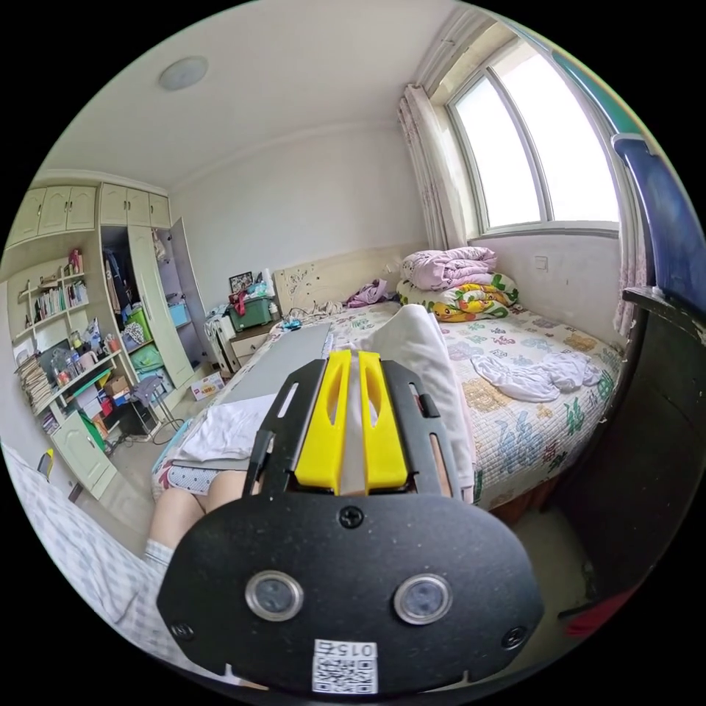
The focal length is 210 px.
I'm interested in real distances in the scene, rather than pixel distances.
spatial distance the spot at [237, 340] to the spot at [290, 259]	1.18 metres.
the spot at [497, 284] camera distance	1.23 metres.
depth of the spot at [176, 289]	2.25 metres.
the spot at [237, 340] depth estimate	2.13 metres.
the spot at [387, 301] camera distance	2.27 metres.
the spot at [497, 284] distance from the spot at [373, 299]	1.31 metres.
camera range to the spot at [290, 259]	2.38 metres.
